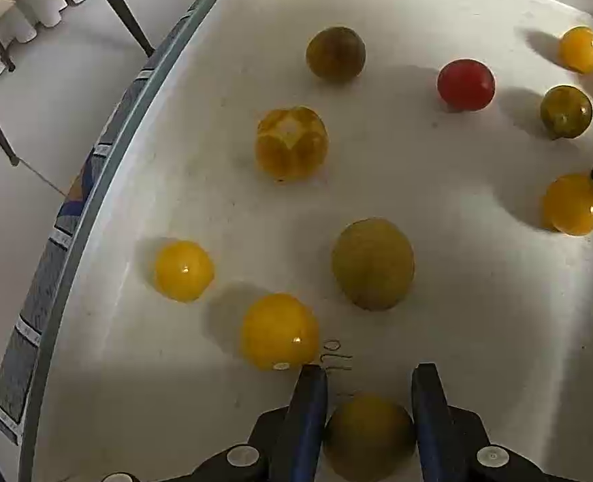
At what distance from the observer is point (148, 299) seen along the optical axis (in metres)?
0.146

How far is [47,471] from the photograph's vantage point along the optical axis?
0.112 metres

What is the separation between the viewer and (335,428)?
4.16 inches

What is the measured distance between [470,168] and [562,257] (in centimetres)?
4.7

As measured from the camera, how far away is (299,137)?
13.0 cm

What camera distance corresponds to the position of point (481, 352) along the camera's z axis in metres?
0.123

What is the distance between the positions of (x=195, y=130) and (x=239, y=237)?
50 millimetres

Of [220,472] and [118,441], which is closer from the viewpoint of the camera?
[220,472]

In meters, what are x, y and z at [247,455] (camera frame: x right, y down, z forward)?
(-0.011, 0.043, 0.077)

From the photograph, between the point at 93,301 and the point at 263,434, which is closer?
the point at 263,434

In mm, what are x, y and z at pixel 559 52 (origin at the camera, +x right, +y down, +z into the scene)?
(116, -90, 151)

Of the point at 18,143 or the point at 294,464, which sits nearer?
the point at 294,464

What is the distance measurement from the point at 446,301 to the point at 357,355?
0.113ft

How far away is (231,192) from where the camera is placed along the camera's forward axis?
153 mm

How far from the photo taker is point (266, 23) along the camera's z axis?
0.588 feet

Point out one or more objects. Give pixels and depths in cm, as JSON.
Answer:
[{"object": "olive-yellow fruit", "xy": [369, 436], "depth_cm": 10.0}]

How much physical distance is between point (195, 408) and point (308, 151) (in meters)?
0.093

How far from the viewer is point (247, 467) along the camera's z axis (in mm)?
73
